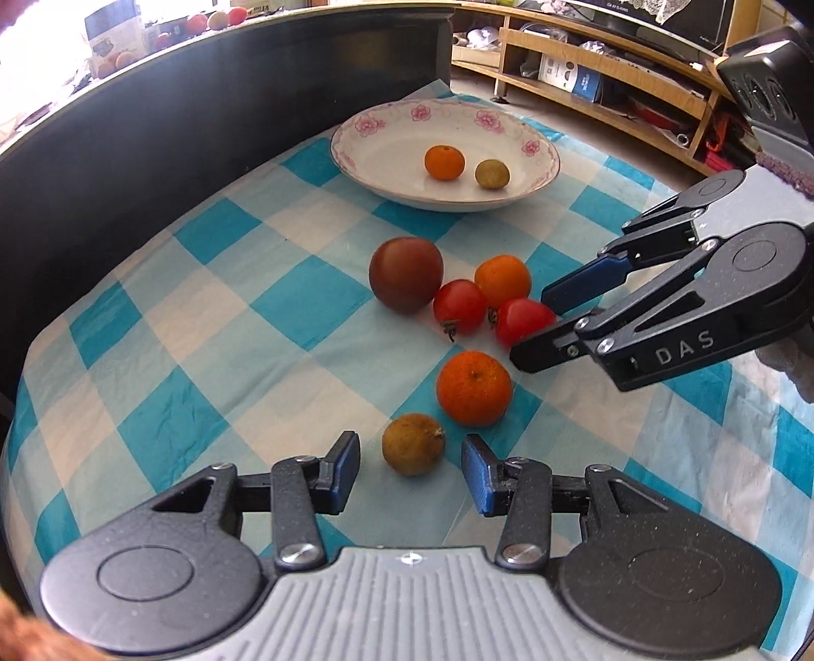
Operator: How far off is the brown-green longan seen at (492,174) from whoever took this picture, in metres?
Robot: 0.255 m
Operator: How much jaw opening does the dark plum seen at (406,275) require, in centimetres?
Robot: 3.9 cm
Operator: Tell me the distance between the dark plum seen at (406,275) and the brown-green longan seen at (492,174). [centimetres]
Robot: 13.0 cm
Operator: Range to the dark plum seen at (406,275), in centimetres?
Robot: 18.9 cm
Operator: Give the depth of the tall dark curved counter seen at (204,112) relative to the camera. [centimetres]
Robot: 22.4 cm
